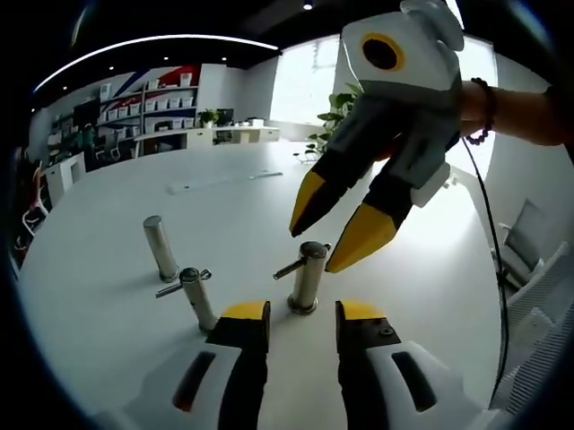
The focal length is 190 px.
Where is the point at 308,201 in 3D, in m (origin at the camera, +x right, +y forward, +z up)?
(0.007, 0.133, 0.012)

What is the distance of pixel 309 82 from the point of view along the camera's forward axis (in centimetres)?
305.0

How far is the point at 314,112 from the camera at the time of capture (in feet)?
10.404

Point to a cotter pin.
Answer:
(289, 265)

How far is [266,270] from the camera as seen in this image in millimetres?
191

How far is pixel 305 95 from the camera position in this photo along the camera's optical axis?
3216 millimetres

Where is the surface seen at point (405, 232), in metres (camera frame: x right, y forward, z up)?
(0.195, 0.305, -0.027)

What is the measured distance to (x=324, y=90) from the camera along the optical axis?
286.9cm

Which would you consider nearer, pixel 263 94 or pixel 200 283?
pixel 200 283

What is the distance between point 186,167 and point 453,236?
2.412 feet

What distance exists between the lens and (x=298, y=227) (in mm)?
139

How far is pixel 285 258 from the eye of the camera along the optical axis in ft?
0.699

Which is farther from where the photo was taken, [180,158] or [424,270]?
[180,158]

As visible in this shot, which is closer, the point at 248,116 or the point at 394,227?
the point at 394,227

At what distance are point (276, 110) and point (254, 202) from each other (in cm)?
438.9

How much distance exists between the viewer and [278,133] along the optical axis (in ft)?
10.712

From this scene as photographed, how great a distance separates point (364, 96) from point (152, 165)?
69.3 cm

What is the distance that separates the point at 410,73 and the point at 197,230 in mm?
278
